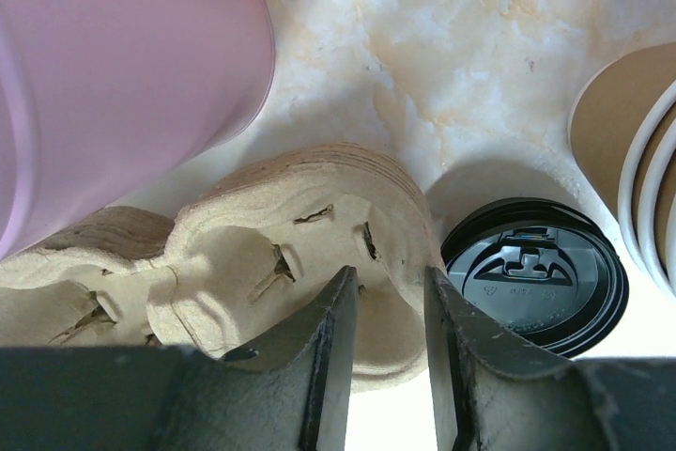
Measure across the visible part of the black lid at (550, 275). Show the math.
Real span ~ 9.0 cm
Edges: (466, 219), (618, 320)
Span in pixels = sqrt((618 - 466)**2 + (320 - 219)**2) = 182 px
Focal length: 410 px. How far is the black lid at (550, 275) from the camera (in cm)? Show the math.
Depth = focal length * real span / span in pixels = 410 * 9.0 / 182 = 20.3 cm
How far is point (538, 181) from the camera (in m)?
0.210
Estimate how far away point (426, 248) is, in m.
0.150
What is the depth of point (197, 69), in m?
0.133
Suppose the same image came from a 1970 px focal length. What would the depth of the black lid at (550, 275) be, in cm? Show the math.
Depth = focal length * real span / span in pixels = 1970 * 9.0 / 182 = 97.4 cm
